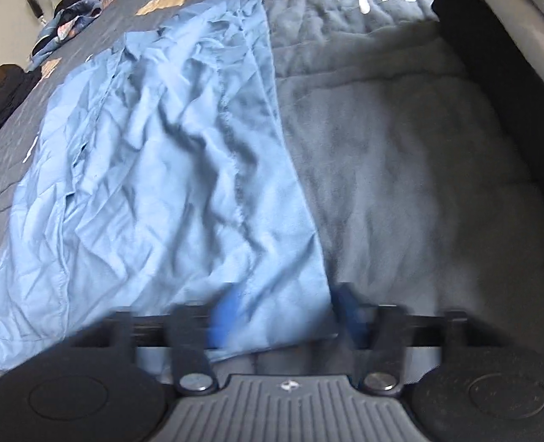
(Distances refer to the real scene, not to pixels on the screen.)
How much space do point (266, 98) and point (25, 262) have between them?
29.4cm

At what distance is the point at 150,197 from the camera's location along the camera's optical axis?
233 millimetres

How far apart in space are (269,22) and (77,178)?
277 mm

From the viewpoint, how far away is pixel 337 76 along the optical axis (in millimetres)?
228

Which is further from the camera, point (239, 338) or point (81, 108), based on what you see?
point (81, 108)

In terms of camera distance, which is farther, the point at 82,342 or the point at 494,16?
the point at 494,16

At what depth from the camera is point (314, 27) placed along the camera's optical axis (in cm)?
27.8

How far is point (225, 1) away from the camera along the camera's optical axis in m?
0.389

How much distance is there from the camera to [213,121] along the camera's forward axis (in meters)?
0.241

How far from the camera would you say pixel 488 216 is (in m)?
0.141

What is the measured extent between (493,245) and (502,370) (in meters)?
0.111

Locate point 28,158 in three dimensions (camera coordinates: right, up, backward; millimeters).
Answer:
(-404, 101, -397)

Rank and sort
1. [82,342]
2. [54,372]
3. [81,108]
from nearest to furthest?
1. [54,372]
2. [82,342]
3. [81,108]

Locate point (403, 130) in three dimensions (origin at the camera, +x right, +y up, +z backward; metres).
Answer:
(0.084, 0.058, -0.185)

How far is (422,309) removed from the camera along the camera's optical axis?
13.4 centimetres

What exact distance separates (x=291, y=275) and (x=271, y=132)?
10.7 cm

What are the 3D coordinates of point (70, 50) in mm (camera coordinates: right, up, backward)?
(-601, 495, -685)

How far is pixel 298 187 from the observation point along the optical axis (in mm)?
189

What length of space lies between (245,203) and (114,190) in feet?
0.460

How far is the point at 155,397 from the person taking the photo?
0.048 m

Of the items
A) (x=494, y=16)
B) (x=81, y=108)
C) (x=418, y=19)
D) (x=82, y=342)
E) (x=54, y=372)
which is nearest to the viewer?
(x=54, y=372)

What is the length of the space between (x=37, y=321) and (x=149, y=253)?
0.137m

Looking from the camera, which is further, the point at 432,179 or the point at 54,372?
the point at 432,179
